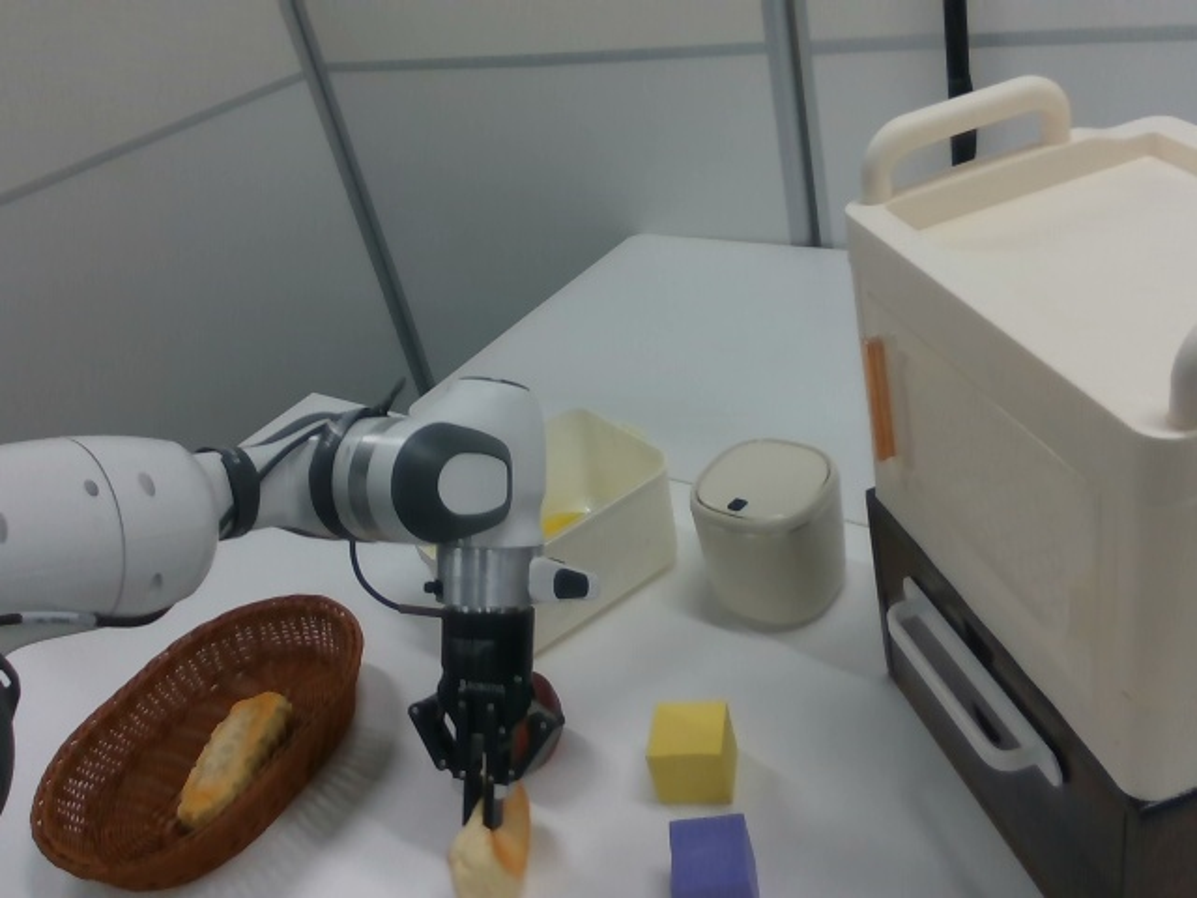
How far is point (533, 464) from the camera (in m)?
0.894
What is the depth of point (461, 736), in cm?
91.1
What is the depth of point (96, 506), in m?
0.600
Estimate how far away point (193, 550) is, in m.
0.643
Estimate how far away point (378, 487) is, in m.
0.799
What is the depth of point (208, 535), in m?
0.654
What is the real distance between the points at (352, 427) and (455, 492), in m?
0.099
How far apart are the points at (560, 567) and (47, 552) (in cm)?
41.7
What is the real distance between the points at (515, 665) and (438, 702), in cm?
8.5
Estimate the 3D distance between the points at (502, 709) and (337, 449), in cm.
24.7
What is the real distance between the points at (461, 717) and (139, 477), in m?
0.377
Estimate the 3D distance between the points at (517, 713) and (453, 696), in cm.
5.7
